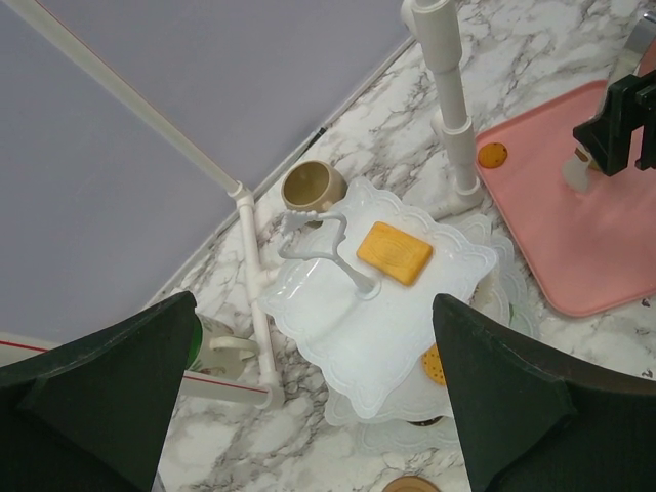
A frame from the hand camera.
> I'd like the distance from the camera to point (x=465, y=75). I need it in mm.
687 millimetres
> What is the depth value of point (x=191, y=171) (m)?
0.685 metres
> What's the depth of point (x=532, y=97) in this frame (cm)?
61.8 centimetres
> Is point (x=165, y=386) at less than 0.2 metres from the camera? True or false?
true
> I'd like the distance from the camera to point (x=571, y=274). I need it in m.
0.494 metres
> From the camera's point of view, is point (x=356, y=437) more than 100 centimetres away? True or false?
false
